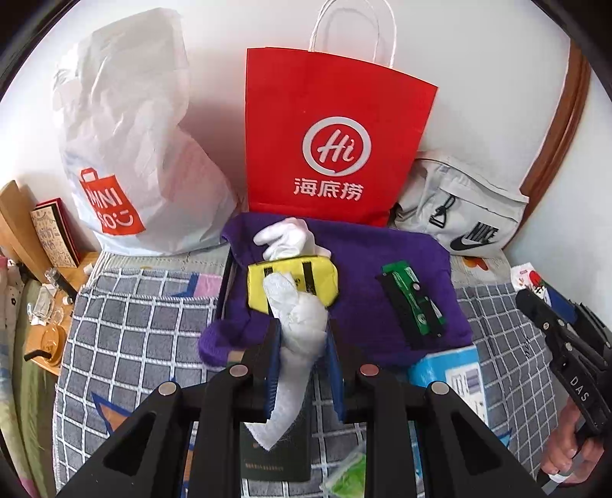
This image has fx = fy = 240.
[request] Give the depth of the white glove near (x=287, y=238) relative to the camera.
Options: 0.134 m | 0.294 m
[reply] 0.294 m
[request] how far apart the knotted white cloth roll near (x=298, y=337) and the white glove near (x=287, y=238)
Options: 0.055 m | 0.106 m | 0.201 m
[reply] 0.201 m
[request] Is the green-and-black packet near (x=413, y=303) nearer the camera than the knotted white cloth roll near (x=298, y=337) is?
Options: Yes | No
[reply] No
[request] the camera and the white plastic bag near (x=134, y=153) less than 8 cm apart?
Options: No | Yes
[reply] No
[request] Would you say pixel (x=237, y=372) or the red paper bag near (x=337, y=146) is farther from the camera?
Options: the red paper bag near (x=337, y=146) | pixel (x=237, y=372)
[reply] the red paper bag near (x=337, y=146)
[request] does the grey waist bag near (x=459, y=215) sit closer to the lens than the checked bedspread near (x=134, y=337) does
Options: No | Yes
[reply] No
